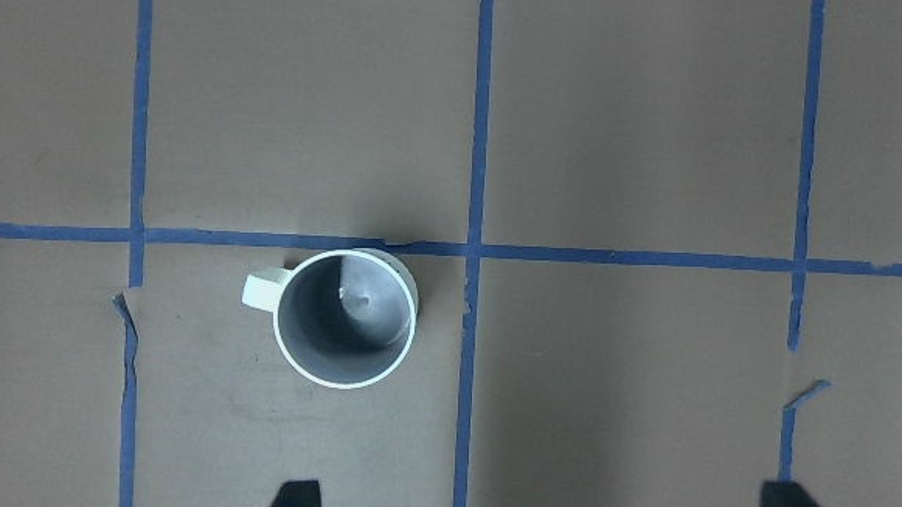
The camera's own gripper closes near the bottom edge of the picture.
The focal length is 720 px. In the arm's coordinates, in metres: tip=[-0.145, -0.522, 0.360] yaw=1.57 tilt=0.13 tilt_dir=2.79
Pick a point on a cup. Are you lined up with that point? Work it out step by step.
Cup: pixel (342, 309)
Where the gripper would land: (478, 327)
Gap right in the image ≈ -0.098 m
Gap up in the image ≈ 0.016 m
Image right, in the arm's axes = (cos(yaw), sin(yaw)) = (cos(1.57), sin(1.57)) = (0.001, 1.000)
Image up, in the arm's axes = (-sin(yaw), cos(yaw)) = (-1.000, 0.001)
Move = gap right × image right + gap up × image up = -0.098 × (0.001, 1.000) + 0.016 × (-1.000, 0.001) = (-0.016, -0.098) m
Goal = tip + move = (-0.145, -0.522) + (-0.016, -0.098) = (-0.161, -0.620) m
Length of the move = √((-0.016)² + (-0.098)²) = 0.099 m
Lined up (within 0.02 m)? 0.099 ≥ 0.02, so no
